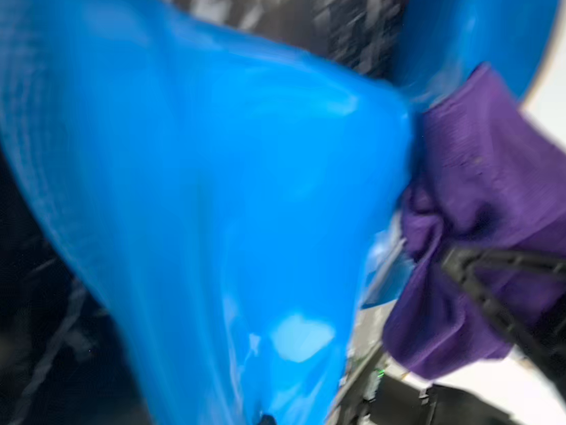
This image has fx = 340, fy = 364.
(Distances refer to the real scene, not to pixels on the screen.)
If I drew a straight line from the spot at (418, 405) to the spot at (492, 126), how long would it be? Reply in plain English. That's roughly 34.8 cm.
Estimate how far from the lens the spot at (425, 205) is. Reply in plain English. Looks like 19.7 cm.
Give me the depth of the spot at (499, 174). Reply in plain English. 17.2 cm or so.
